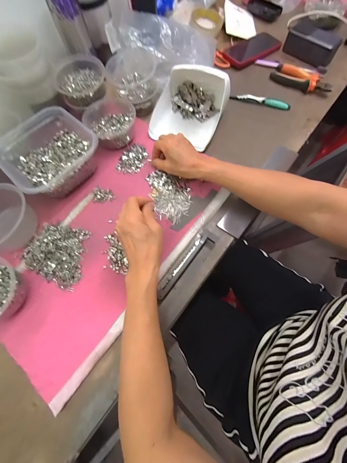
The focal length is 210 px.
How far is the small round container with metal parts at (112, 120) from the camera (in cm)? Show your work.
Edges: (81, 120), (135, 120)
Real size parallel to the image plane ≈ 12.5 cm
Apparent size = 135 - 81 = 54 px
Distance = focal length × real size / apparent size = 210 × 12.5 / 54 = 48.6 cm
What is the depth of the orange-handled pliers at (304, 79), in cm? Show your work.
Edges: (271, 72), (331, 91)
Real size parallel to the image plane ≈ 16.3 cm
Apparent size = √((331 - 271)² + (91 - 72)²) = 63 px
Distance = focal length × real size / apparent size = 210 × 16.3 / 63 = 54.3 cm
